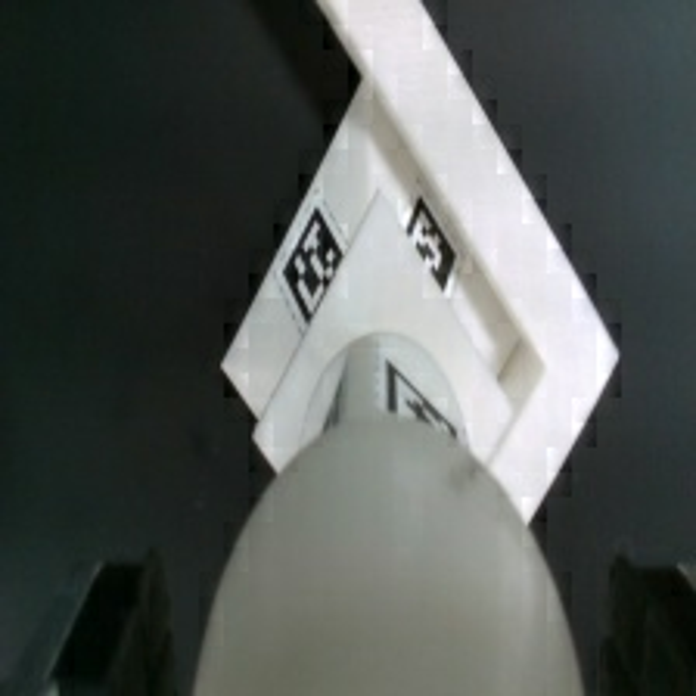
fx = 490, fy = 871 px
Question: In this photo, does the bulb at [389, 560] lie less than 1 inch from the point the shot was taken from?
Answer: No

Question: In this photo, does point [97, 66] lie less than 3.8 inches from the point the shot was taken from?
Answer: No

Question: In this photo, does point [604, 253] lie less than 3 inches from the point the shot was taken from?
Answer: No

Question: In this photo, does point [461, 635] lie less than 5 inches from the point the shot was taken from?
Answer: Yes

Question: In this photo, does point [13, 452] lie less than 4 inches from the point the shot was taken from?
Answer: No

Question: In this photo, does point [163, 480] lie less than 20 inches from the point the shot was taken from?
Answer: Yes

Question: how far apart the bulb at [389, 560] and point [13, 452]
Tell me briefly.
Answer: Roughly 7.8 inches in a straight line.

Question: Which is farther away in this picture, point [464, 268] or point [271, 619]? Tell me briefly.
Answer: Point [464, 268], I'd say.

